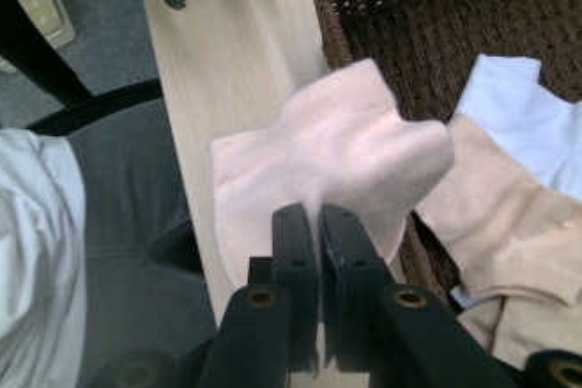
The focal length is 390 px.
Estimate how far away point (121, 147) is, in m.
0.464
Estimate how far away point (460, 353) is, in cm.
5.7
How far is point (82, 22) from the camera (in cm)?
131.9
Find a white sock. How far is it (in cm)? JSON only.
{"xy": [559, 133], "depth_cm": 28.4}
